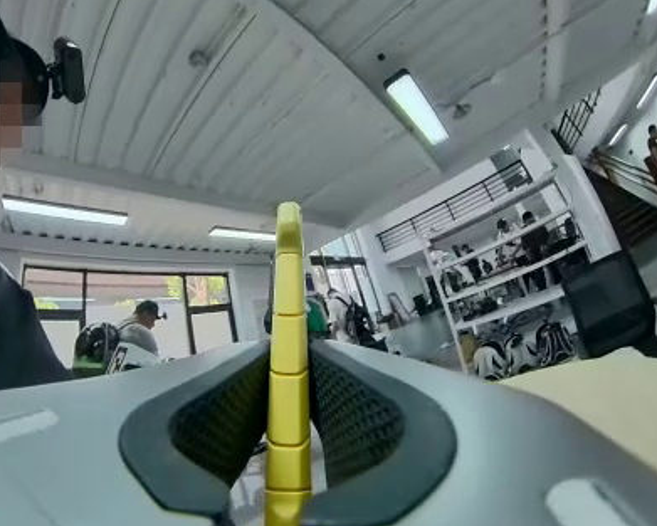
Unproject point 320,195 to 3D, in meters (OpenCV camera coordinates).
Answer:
(-0.109, -0.956, 3.531)

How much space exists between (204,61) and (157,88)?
395mm

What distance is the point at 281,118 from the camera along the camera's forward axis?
6.263 ft

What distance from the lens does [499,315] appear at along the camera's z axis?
9.291 ft

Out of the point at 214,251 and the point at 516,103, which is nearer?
the point at 516,103

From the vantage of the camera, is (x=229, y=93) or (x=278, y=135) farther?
(x=278, y=135)

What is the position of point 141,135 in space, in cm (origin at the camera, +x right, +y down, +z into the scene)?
(-148.4, -98.7, 152.3)

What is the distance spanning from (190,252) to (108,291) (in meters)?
1.527

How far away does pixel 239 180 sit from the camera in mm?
2584

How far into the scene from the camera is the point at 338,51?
1428 mm

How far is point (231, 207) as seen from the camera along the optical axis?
9.150 feet

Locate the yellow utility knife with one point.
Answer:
[288, 399]

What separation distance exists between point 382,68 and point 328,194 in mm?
2024

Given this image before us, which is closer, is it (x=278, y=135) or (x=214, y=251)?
(x=278, y=135)

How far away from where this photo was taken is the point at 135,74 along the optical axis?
104.5cm

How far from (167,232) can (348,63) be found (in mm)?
3252

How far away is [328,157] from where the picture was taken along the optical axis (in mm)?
2681

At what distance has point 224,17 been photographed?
948mm
